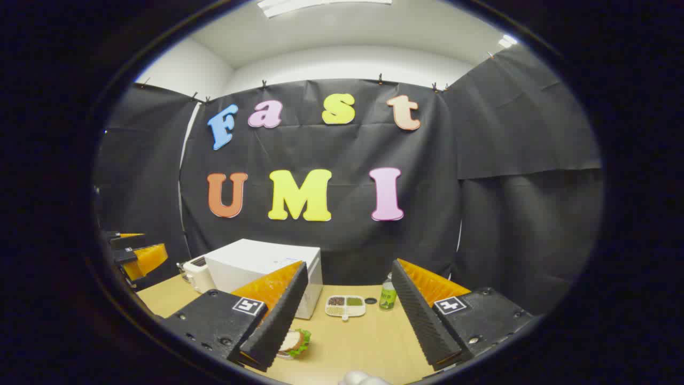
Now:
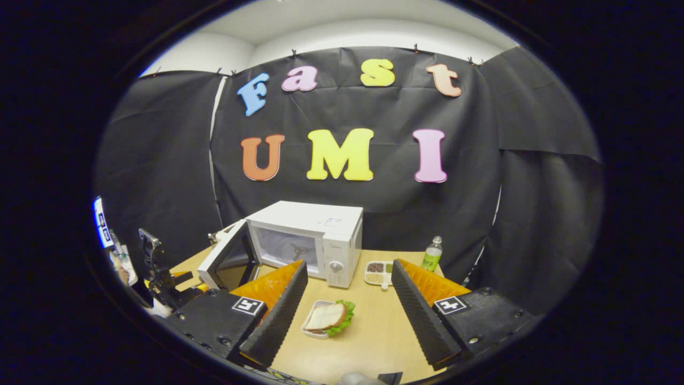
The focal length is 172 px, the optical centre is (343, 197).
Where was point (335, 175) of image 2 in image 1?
[295, 216]
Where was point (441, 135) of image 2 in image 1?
[397, 172]
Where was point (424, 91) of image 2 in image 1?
[382, 127]
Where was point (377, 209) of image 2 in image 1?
[335, 248]
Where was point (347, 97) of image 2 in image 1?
[308, 136]
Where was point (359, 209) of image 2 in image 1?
[316, 249]
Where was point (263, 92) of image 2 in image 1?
[231, 125]
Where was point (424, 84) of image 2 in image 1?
[383, 120]
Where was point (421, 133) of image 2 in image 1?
[377, 173]
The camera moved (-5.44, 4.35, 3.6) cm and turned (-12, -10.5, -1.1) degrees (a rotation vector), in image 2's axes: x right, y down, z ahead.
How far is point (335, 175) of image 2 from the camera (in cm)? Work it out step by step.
Same point in image 1: (295, 216)
Lens distortion: small
Without the rotation = (295, 216) rotated by (12, 10.5, 1.1) degrees = (328, 179)
Parallax in x = 328 - 335 = -7 px, too small to triangulate
Estimated depth ≈ 89.8 cm
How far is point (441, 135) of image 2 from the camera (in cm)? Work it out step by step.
Same point in image 1: (397, 172)
Lens distortion: too large to triangulate
Estimated depth ≈ 71.8 cm
